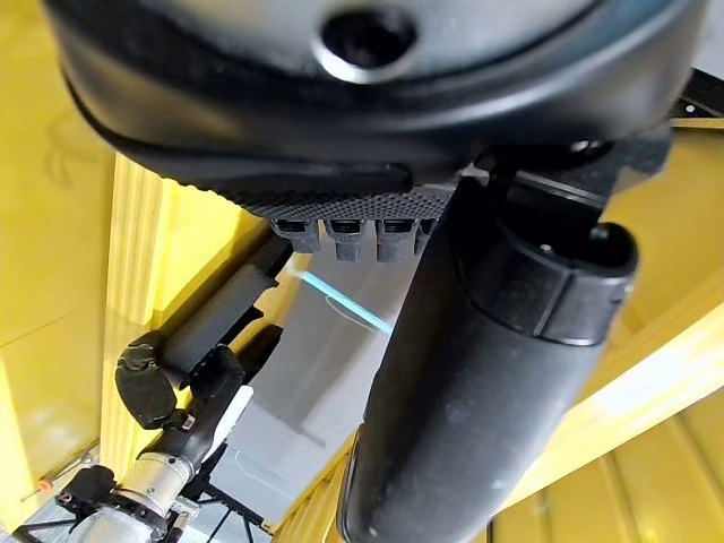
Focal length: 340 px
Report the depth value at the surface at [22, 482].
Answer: 83.9 cm
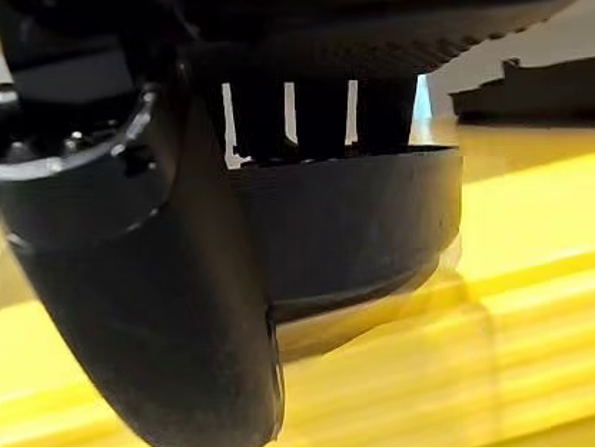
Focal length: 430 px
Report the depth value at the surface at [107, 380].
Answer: 6.8 cm
